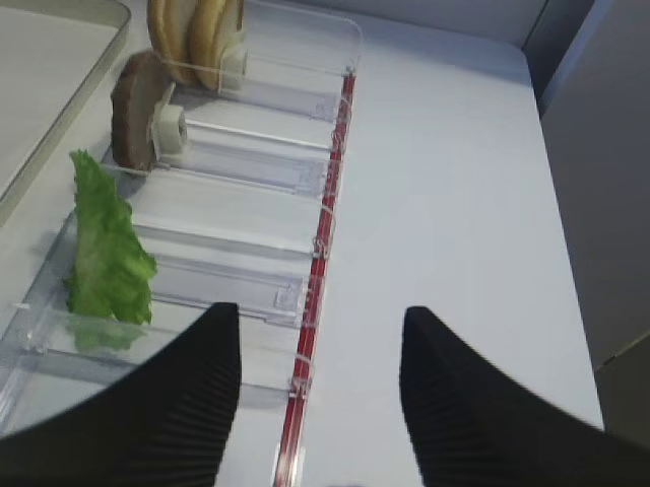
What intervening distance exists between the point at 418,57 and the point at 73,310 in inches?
16.93

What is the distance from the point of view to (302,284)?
0.359m

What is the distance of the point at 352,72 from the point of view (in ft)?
1.708

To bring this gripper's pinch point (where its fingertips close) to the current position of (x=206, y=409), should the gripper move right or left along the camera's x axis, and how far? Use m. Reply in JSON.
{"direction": "left", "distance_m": 0.022}

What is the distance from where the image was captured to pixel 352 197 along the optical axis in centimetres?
41.6

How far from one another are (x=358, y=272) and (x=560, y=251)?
17.3cm

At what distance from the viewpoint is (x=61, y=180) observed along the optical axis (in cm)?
39.0

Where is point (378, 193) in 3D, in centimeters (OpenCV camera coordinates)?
(4.3, -3.0, 42.3)

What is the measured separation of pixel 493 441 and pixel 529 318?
330 millimetres

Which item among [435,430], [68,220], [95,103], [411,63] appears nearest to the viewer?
[435,430]

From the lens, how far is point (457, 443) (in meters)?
0.079

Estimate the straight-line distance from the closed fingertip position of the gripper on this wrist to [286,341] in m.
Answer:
0.217

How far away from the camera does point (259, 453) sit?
28.9 cm

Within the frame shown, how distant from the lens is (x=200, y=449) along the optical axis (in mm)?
90

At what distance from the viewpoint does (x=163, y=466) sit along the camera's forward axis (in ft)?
0.225

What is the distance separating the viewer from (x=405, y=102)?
0.502 meters

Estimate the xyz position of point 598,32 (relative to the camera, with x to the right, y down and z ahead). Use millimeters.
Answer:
(254, -184, 469)

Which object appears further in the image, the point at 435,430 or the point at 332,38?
the point at 332,38

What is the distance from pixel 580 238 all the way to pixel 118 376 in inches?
23.33

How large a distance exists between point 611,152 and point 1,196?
1.939ft

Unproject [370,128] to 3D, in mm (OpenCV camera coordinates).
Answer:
(40, -95, 471)

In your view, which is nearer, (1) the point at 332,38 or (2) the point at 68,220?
(2) the point at 68,220

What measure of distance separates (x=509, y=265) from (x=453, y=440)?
13.21 inches

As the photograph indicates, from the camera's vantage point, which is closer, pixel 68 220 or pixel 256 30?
pixel 68 220

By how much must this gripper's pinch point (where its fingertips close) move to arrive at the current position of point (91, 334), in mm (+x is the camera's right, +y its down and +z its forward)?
(-143, 39, 180)

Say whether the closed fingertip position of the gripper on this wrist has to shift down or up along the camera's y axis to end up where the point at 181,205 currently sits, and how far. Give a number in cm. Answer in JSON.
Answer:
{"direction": "up", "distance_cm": 4.3}

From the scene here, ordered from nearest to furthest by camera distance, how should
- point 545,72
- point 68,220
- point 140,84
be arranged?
point 140,84, point 68,220, point 545,72
